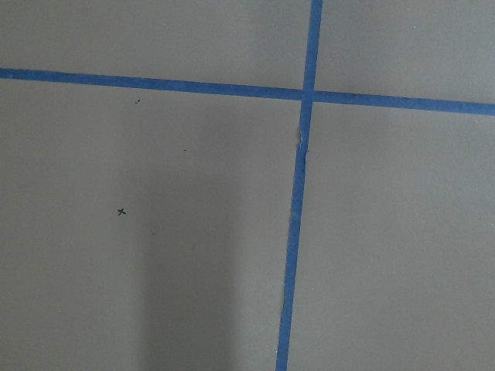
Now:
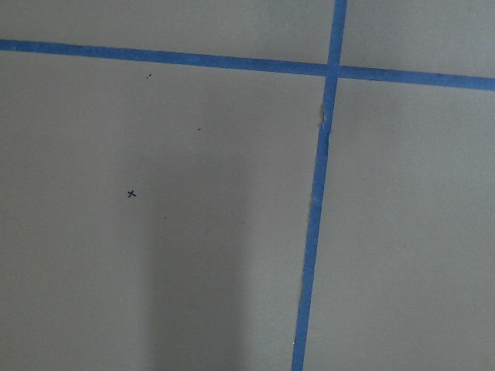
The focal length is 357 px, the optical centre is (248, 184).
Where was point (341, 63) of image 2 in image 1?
[315, 89]
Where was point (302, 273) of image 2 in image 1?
[284, 284]
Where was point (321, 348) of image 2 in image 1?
[303, 356]
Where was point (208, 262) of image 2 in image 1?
[194, 275]
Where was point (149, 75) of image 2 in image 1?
[138, 100]
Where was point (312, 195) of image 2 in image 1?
[292, 210]
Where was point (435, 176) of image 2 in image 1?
[404, 191]
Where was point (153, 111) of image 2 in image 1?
[142, 134]
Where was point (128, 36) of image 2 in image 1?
[118, 65]
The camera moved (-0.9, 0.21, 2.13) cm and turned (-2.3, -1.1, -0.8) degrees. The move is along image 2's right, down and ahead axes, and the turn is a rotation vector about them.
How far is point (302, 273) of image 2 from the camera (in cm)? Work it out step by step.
In image 1: (284, 284)
Lens distortion: small
Corrected for the turn = (284, 284) rotated by (2.3, 1.1, 0.8) degrees = (289, 269)
Shift in x = 289 - 302 = -13 px
Pixels from centre = 289 - 248 = 41 px
Depth = (focal length · move right - pixels from centre · move ahead) / shift = (357 · (-0.9) - 41 · 2.13) / (-13) = (-321.3 - 87.33) / (-13) = -408.63 / (-13) = 31.4 cm
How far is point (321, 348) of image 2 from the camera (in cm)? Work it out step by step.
In image 1: (303, 356)
Lens distortion: small
Corrected for the turn = (303, 356) rotated by (2.3, 1.1, 0.8) degrees = (307, 340)
Shift in x = 307 - 321 = -14 px
Pixels from centre = 307 - 248 = 59 px
Depth = (focal length · move right - pixels from centre · move ahead) / shift = (357 · (-0.9) - 59 · 2.13) / (-14) = (-321.3 - 125.67) / (-14) = -446.97 / (-14) = 31.9 cm
